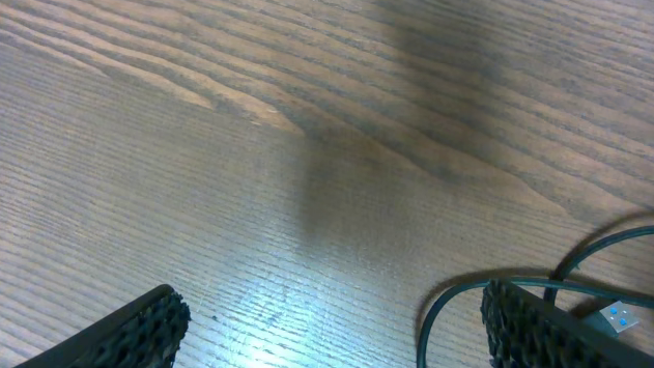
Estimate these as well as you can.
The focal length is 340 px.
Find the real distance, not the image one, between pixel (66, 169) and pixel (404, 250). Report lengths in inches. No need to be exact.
Estimated: 8 inches.
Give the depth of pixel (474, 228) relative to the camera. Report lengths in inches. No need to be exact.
Maybe 8 inches.
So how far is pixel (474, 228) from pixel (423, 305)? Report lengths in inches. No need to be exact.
About 2 inches.
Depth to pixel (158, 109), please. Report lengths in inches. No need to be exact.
The depth is 8 inches.
